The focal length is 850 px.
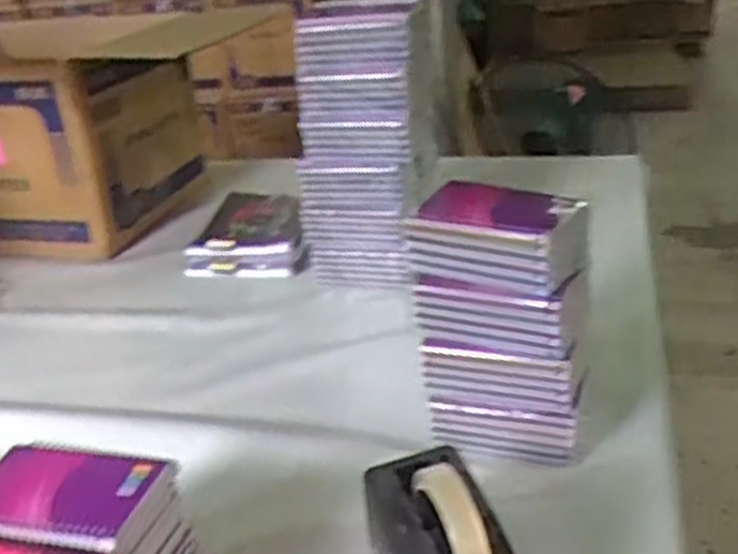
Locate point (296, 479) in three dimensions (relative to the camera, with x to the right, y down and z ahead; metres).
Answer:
(-0.065, 0.181, 0.757)

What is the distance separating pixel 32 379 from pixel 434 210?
0.548m

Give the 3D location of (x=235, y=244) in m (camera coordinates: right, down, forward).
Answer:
(-0.182, -0.044, 1.151)

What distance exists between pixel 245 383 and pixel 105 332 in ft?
0.705

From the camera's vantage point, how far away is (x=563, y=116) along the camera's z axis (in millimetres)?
2193

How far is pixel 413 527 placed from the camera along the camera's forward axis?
22.40 inches

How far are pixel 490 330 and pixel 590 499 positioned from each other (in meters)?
0.154

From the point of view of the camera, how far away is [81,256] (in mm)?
1191

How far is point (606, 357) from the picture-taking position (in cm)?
85.4

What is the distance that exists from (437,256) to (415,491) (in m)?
0.205

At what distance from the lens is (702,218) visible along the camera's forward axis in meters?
2.732

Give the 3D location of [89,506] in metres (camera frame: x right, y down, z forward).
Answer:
(-0.182, 0.149, 0.551)

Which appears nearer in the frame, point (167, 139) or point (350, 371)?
point (350, 371)

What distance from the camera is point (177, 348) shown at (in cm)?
96.6

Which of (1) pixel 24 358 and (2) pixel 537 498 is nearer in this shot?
(2) pixel 537 498

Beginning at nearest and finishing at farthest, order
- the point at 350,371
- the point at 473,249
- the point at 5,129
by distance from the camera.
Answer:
the point at 473,249 < the point at 350,371 < the point at 5,129

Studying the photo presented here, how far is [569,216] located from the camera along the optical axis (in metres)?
0.662

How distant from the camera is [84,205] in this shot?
114.9 cm

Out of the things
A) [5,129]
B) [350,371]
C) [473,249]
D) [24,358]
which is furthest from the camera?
[5,129]

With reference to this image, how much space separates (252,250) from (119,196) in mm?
207

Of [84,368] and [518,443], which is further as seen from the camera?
[84,368]

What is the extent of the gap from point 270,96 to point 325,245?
1.092m

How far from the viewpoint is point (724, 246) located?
101.88 inches
